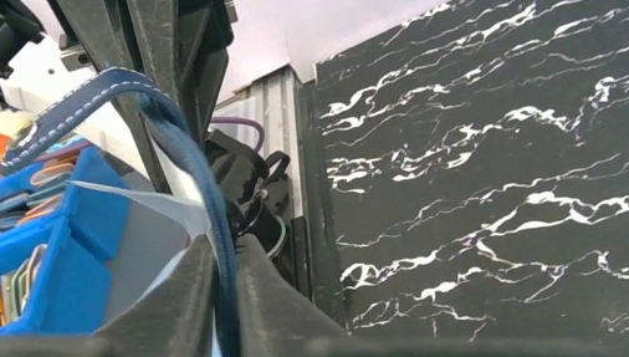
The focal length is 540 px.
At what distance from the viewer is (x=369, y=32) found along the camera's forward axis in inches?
30.56

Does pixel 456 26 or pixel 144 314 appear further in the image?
pixel 456 26

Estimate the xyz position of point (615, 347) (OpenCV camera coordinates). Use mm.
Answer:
(198, 113, 392)

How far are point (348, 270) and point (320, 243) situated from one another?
0.052 metres

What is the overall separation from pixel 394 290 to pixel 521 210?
0.415ft

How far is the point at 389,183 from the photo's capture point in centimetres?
57.6

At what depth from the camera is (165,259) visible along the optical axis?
0.652 meters

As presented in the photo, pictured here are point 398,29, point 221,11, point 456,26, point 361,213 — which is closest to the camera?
point 221,11

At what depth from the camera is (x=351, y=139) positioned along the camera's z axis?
0.647 meters

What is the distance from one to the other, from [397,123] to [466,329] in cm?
26.1

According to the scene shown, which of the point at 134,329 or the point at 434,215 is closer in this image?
the point at 134,329

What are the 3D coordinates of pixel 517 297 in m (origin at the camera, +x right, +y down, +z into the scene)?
(0.153, 0.091, 0.440)

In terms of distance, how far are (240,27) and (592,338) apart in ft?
1.840

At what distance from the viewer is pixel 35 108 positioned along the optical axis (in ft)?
1.543

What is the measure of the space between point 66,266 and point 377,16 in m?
0.522

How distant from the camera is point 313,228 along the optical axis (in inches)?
22.84

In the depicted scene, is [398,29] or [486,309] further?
[398,29]

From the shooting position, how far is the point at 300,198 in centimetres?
62.1

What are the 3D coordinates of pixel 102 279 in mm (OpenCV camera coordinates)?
(-268, 128, 651)

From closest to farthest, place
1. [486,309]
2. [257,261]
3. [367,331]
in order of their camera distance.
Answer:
1. [257,261]
2. [486,309]
3. [367,331]

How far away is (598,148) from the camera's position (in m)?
0.497

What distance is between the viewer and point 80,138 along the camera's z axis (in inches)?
28.40

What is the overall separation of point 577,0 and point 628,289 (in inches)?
13.95
